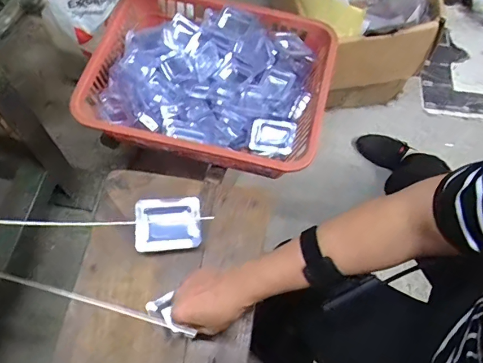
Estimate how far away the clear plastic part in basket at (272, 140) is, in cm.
92.2
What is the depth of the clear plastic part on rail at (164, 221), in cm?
59.2
